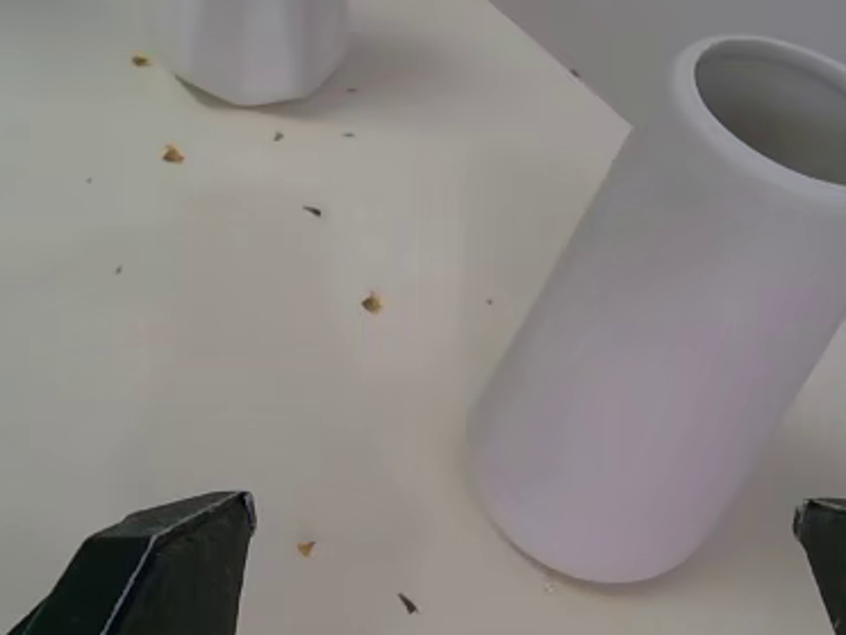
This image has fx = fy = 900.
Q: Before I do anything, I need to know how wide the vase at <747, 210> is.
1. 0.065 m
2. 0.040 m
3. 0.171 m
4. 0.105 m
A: 1
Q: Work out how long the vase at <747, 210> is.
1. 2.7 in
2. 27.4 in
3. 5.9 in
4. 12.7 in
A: 3
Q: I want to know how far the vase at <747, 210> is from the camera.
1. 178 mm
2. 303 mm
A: 1
